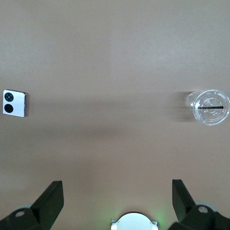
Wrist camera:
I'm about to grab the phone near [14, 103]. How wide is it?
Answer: ~0.082 m.
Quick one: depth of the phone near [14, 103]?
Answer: ~0.630 m.
